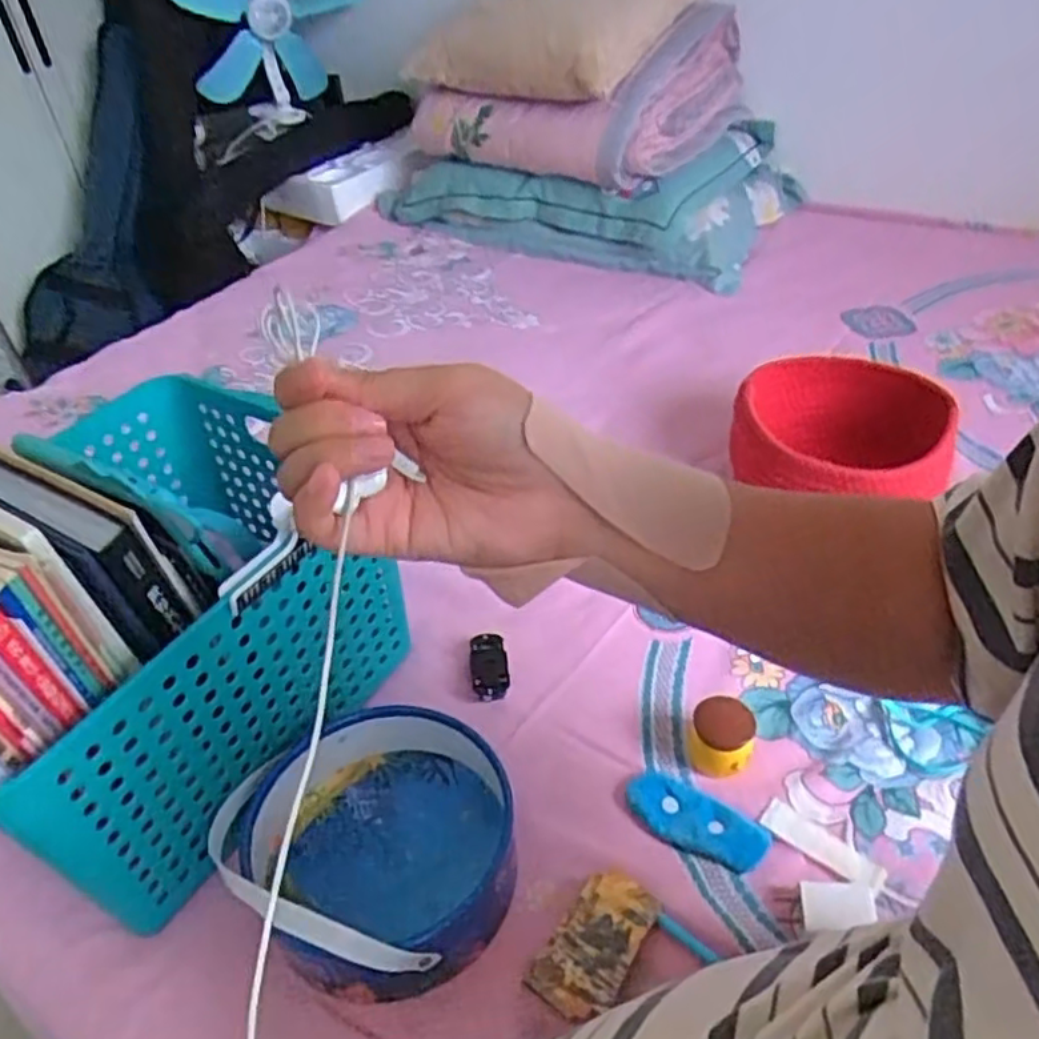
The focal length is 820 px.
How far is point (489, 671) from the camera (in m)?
0.706
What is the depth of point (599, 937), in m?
0.524
